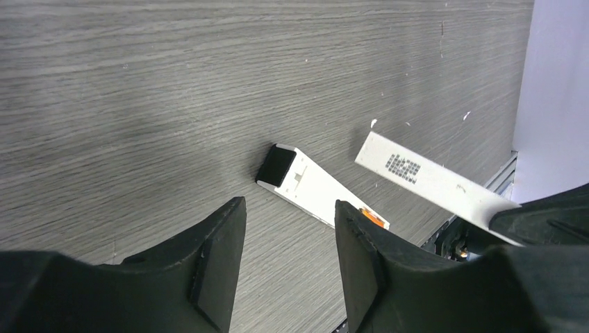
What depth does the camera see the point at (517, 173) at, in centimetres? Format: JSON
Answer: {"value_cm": 68}
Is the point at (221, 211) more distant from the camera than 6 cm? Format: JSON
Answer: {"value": true}
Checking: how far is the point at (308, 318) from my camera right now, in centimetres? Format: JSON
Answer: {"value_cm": 26}
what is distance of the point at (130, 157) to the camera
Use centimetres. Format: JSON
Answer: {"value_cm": 14}
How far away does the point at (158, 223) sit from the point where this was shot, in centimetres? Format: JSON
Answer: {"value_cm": 16}
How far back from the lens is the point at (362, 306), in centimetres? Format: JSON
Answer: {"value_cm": 9}
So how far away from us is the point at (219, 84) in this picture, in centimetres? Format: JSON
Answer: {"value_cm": 16}
